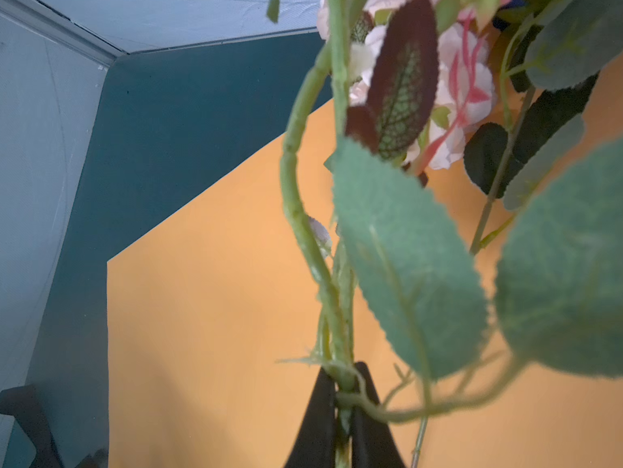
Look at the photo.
pixel (x=260, y=177) range from camera: 9.7 in
estimated 3D distance, pixel (x=89, y=297) to pixel (x=180, y=413): 9.6 in
pixel (x=250, y=227) camera range: 9.7 in
less depth (pixel (x=362, y=376) vs pixel (x=212, y=283)): pixel (x=362, y=376)
